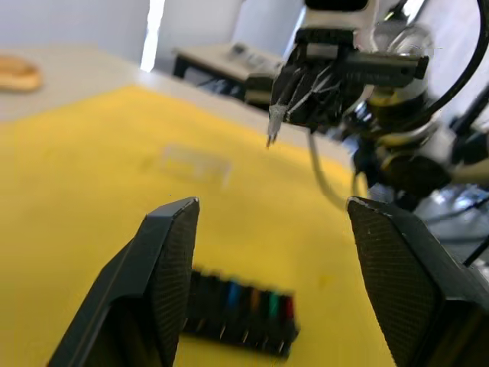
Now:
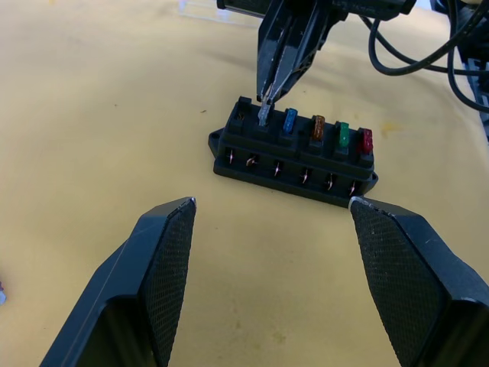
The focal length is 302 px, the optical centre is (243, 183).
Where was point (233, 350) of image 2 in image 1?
out of view
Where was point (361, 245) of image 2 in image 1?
on the gripper
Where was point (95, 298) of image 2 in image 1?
on the gripper
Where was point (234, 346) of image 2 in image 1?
out of view
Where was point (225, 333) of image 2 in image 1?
out of view
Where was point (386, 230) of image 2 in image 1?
on the gripper
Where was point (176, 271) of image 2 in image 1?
on the gripper
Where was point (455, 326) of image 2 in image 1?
on the gripper
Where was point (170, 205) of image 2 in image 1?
on the gripper
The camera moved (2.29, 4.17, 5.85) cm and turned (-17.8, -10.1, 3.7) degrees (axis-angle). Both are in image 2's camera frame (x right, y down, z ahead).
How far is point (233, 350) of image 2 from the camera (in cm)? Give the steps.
In image 1: out of view, so can't triangulate
Estimated depth ≈ 13.0 cm
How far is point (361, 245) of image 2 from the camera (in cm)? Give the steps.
In image 1: it moves with the camera, so can't triangulate
Estimated depth ≈ 9.6 cm
